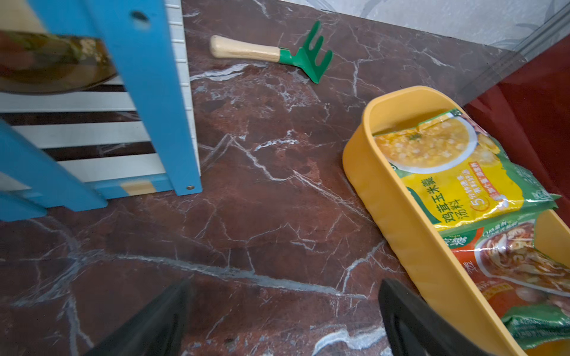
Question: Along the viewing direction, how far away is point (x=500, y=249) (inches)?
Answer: 8.7

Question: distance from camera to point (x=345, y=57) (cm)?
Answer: 34.2

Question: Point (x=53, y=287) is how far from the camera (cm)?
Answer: 13.3

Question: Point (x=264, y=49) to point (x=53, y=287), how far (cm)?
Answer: 28.7

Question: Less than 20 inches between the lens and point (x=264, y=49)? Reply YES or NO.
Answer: YES

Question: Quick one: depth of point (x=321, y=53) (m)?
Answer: 0.327

